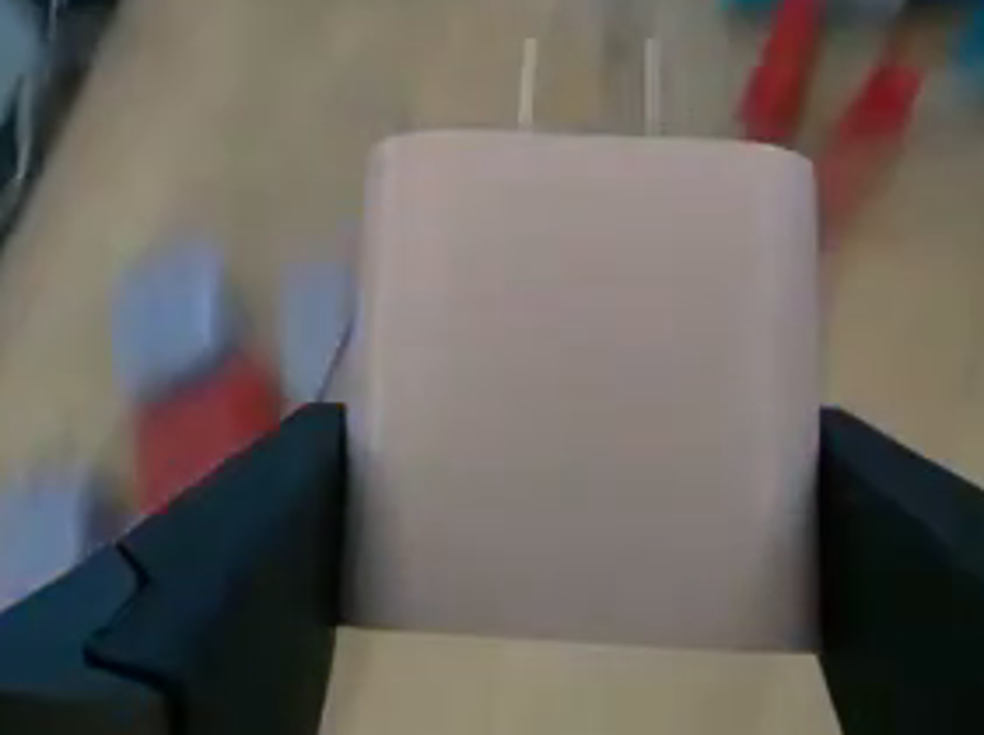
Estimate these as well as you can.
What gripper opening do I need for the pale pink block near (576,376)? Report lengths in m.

0.042 m

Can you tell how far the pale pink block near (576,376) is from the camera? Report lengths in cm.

9.9 cm

